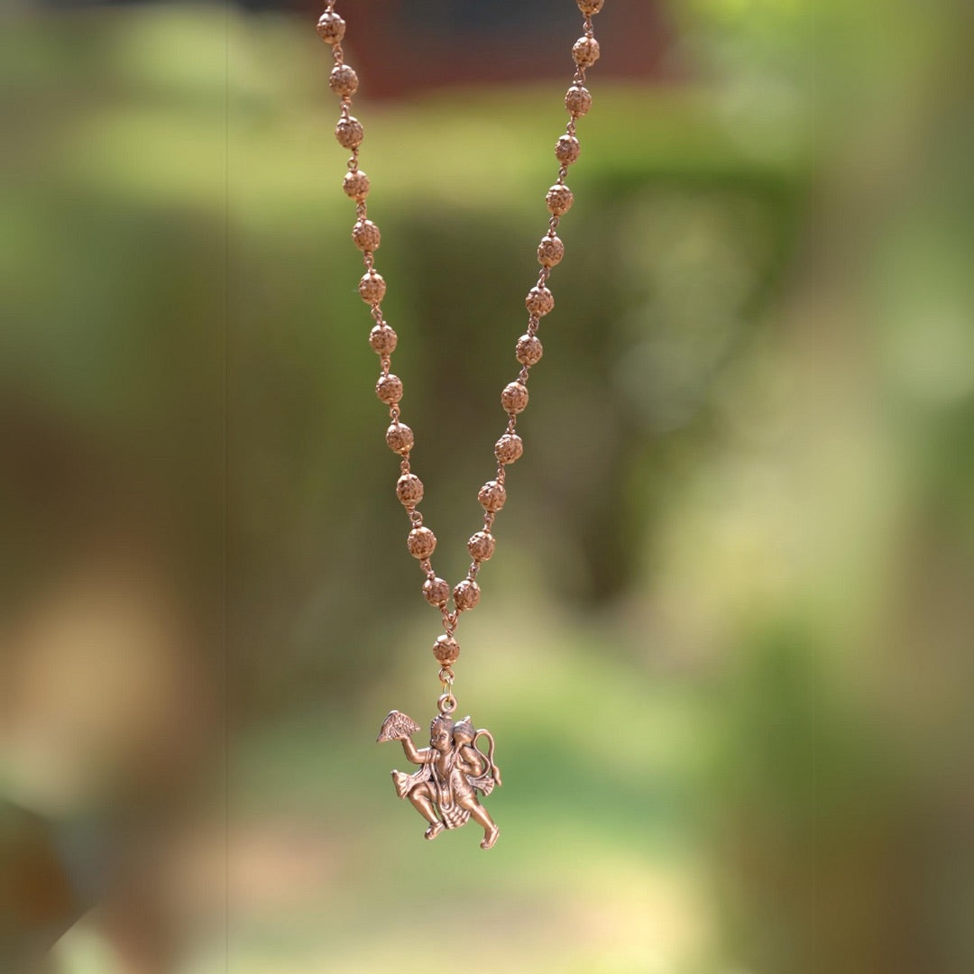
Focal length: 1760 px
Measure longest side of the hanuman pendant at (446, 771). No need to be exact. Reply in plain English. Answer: The span of the hanuman pendant at (446, 771) along its longest direction is 4 cm.
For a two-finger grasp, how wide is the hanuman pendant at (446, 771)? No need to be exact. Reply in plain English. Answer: The breadth of the hanuman pendant at (446, 771) is about 3 cm.
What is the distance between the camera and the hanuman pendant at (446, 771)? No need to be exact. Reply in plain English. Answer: Along the camera's viewing axis, the hanuman pendant at (446, 771) is 48 cm out.
